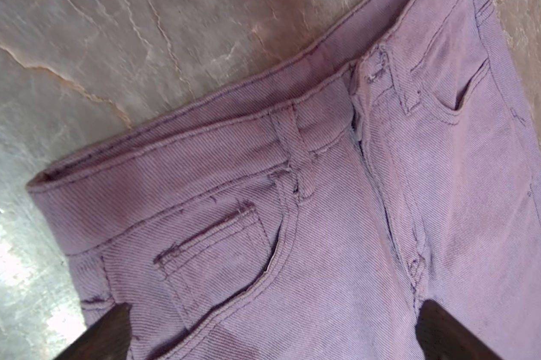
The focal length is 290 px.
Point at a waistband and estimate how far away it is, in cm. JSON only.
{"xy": [218, 141], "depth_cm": 15.2}
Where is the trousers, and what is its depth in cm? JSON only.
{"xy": [342, 192], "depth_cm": 18.3}
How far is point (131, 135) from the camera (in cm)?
13.9
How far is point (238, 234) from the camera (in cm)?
16.0
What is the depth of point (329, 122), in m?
0.17
